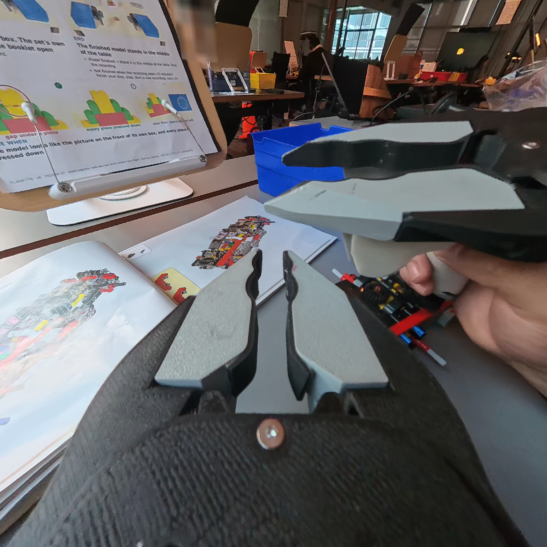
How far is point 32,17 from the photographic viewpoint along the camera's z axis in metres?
0.255

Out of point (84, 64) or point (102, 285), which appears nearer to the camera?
point (102, 285)

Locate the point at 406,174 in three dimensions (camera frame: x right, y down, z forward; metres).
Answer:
(0.059, -0.044, 0.102)

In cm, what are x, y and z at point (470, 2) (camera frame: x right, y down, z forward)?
(411.1, -565.7, 478.9)

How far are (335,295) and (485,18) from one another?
807.2 cm

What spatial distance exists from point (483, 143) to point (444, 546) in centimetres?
15.2

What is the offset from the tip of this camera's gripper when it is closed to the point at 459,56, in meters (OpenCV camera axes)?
(3.902, -4.538, 4.657)

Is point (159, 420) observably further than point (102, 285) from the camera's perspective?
No

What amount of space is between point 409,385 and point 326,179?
33.7cm

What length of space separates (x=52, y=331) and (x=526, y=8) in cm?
791.2

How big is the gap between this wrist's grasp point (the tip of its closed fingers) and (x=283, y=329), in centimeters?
10.3

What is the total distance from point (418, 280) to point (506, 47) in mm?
7525

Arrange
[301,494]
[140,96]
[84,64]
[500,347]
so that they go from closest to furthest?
[301,494] < [500,347] < [84,64] < [140,96]

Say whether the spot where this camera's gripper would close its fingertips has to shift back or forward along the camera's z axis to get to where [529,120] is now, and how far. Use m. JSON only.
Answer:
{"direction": "back", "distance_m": 0.044}

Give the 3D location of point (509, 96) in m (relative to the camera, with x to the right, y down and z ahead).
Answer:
(0.543, -0.406, 0.527)

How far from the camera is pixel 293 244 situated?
1.087 ft

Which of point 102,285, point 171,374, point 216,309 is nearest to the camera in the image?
point 171,374

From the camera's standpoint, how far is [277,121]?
4.310 m

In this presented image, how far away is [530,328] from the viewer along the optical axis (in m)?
0.117

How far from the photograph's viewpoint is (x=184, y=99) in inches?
14.51

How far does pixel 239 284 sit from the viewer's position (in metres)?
0.101

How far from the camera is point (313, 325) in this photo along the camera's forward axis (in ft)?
0.267

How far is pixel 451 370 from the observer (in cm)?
20.3

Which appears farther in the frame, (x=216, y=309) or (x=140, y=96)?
(x=140, y=96)

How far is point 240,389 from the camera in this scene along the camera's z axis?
75mm

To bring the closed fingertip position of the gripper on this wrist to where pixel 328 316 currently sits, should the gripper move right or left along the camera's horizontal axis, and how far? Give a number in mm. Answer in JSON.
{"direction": "right", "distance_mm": 21}

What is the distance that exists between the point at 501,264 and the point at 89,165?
15.90 inches
